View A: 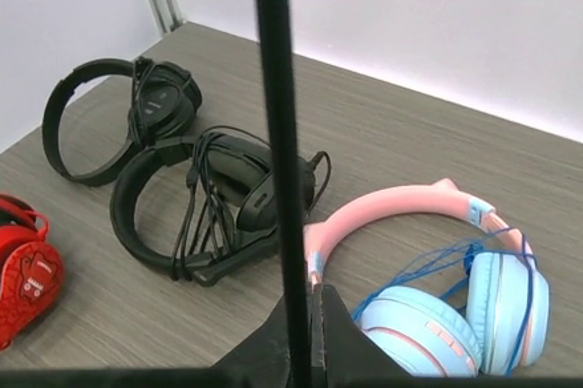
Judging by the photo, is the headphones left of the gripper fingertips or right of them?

left

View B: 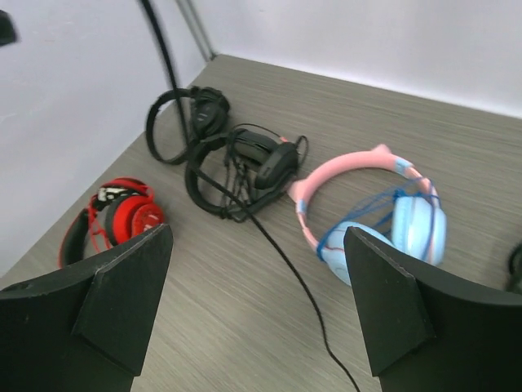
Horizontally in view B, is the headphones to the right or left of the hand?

right

